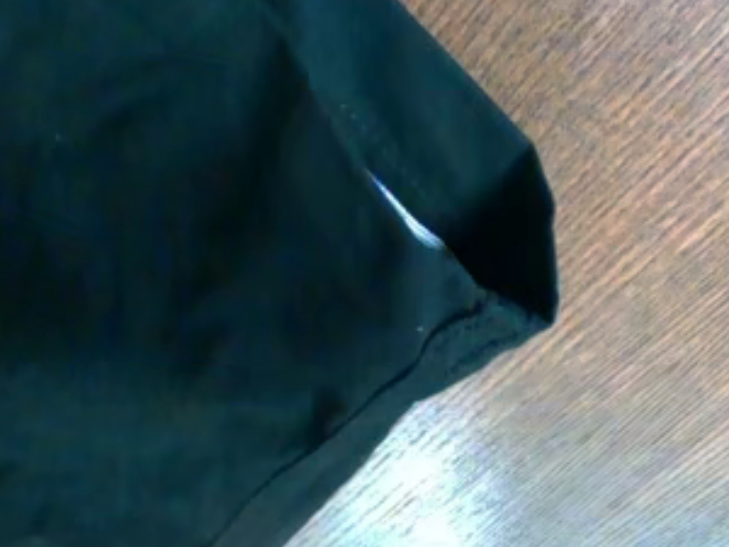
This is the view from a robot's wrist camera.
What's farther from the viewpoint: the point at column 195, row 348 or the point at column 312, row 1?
point at column 195, row 348

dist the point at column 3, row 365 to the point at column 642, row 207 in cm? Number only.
15.8

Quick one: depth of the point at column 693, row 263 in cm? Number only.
16.8

